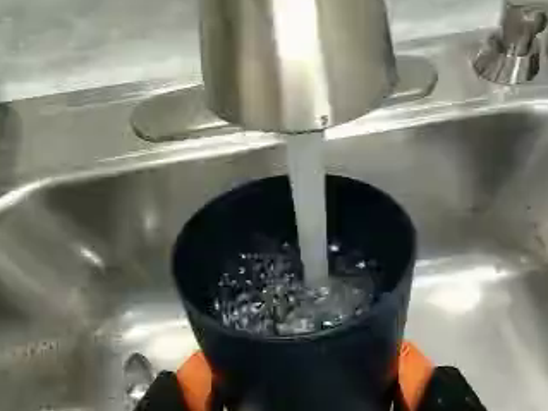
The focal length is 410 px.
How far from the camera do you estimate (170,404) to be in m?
0.12

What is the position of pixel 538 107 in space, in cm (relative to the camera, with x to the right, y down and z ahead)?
(22.0, -8.0, 34.3)

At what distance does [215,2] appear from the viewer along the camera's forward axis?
111 mm

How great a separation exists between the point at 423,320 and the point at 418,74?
25.4 centimetres

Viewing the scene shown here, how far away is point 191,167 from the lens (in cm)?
35.5

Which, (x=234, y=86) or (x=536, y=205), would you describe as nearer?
(x=234, y=86)

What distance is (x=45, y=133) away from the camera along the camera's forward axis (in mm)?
388

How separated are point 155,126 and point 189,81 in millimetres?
60

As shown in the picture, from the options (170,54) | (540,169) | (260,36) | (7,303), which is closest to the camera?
(260,36)

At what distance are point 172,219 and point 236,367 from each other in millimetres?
295

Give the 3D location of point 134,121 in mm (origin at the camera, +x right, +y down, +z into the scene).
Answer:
(-117, -69, 376)

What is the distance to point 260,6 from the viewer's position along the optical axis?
106 mm

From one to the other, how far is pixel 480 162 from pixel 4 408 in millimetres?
443

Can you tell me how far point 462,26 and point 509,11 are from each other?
0.08m

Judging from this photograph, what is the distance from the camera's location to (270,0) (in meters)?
0.10

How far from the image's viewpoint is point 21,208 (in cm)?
35.0

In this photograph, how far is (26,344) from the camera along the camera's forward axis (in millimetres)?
345

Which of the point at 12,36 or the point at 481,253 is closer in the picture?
the point at 12,36

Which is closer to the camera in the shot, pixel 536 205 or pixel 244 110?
pixel 244 110

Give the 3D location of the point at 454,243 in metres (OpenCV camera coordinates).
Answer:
(0.199, 0.042, 0.439)

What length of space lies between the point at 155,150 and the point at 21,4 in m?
0.16

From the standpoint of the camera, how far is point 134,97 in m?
0.40

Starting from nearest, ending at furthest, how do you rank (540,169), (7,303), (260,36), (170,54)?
(260,36) < (7,303) < (540,169) < (170,54)
